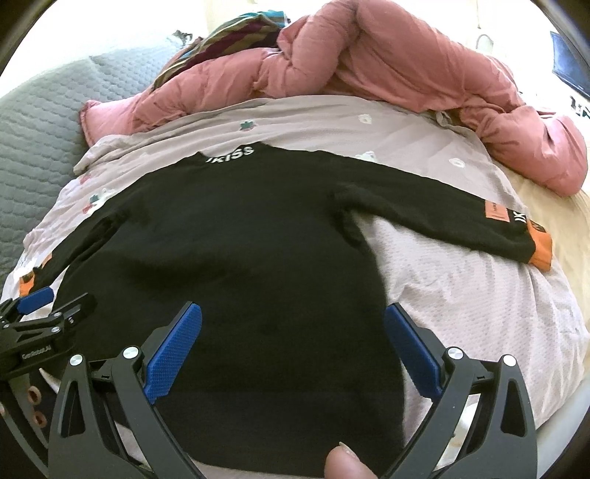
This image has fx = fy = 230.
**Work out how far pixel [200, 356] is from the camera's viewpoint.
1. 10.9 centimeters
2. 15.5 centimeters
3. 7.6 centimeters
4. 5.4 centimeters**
2

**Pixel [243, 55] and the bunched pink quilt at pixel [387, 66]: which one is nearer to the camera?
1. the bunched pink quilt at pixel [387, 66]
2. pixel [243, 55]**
1

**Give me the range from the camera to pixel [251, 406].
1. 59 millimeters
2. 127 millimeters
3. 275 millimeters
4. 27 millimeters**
2

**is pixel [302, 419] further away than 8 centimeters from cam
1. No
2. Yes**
2

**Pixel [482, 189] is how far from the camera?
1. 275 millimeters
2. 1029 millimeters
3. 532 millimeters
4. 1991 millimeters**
1

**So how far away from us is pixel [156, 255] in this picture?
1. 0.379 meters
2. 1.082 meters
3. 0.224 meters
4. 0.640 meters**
3

